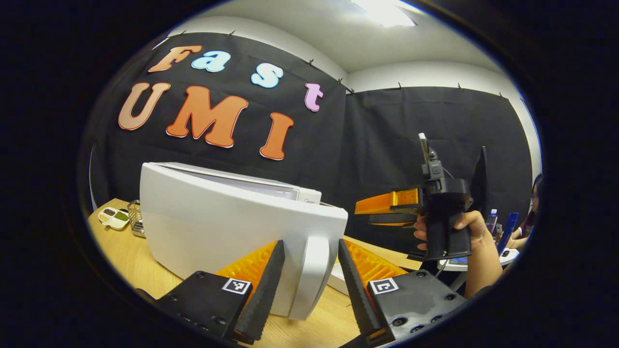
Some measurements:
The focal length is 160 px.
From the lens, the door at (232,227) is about 13.2 centimetres away.
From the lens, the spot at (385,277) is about 7.0 centimetres away.
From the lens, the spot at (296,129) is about 93.2 centimetres away.
